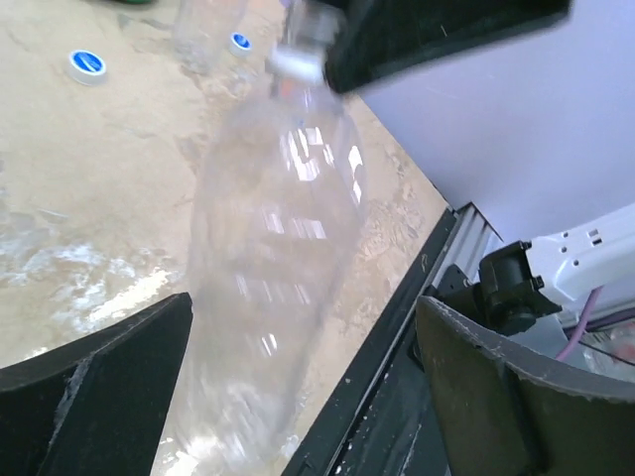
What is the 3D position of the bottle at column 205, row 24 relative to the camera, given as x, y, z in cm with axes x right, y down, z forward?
-13.0, -23.9, 42.3
